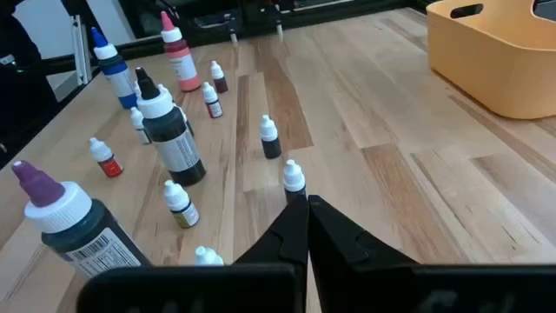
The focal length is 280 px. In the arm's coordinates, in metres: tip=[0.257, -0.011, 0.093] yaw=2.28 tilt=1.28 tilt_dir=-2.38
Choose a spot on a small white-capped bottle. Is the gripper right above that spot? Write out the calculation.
Small white-capped bottle: pixel (207, 257)
Where the gripper would land: below the picture
Offset right in the picture ≈ -0.068 m
Offset up in the picture ≈ 0.024 m
Picture right, in the arm's axes = (cos(yaw), sin(yaw)) = (cos(2.28), sin(2.28)) = (-0.651, 0.759)
Picture up, in the arm's axes = (-sin(yaw), cos(yaw)) = (-0.759, -0.651)
Move = offset right × picture right + offset up × picture up = -0.068 × (-0.651, 0.759) + 0.024 × (-0.759, -0.651) = (0.026, -0.067) m
Goal = tip + move = (0.257, -0.011) + (0.026, -0.067) = (0.283, -0.078) m
Distance to move = √(0.026² + (-0.067)²) = 0.072 m
Lined up (within 0.02 m)? 0.072 ≥ 0.02, so no
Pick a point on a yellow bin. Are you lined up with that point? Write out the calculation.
Yellow bin: pixel (493, 46)
Where the gripper would land: below the picture
Offset right in the picture ≈ 0.189 m
Offset up in the picture ≈ 0.202 m
Picture right, in the arm's axes = (cos(yaw), sin(yaw)) = (cos(2.28), sin(2.28)) = (-0.651, 0.759)
Picture up, in the arm's axes = (-sin(yaw), cos(yaw)) = (-0.759, -0.651)
Move = offset right × picture right + offset up × picture up = 0.189 × (-0.651, 0.759) + 0.202 × (-0.759, -0.651) = (-0.276, 0.012) m
Goal = tip + move = (0.257, -0.011) + (-0.276, 0.012) = (-0.019, 0.001) m
Distance to move = √((-0.276)² + 0.012²) = 0.276 m
Lined up (within 0.02 m)? 0.276 ≥ 0.02, so no
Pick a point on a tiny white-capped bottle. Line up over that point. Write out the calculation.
Tiny white-capped bottle: pixel (182, 208)
Where the gripper would land: below the picture
Offset right in the picture ≈ -0.107 m
Offset up in the picture ≈ 0.083 m
Picture right, in the arm's axes = (cos(yaw), sin(yaw)) = (cos(2.28), sin(2.28)) = (-0.651, 0.759)
Picture up, in the arm's axes = (-sin(yaw), cos(yaw)) = (-0.759, -0.651)
Move = offset right × picture right + offset up × picture up = -0.107 × (-0.651, 0.759) + 0.083 × (-0.759, -0.651) = (0.007, -0.135) m
Goal = tip + move = (0.257, -0.011) + (0.007, -0.135) = (0.264, -0.146) m
Distance to move = √(0.007² + (-0.135)²) = 0.135 m
Lined up already (within 0.02 m)? 0.135 ≥ 0.02, so no
